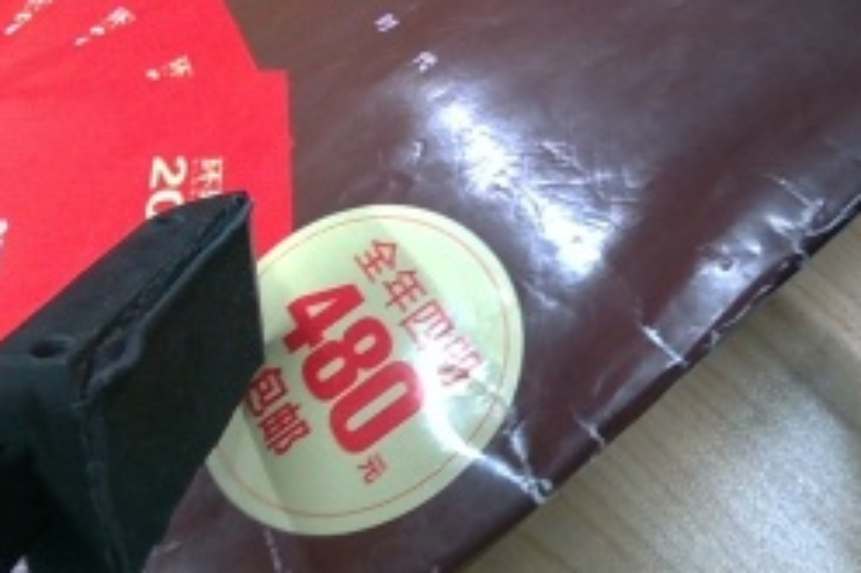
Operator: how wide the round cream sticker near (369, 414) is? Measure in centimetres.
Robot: About 2.9 cm across.
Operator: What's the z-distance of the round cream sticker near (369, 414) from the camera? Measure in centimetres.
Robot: 9.2 cm, roughly.
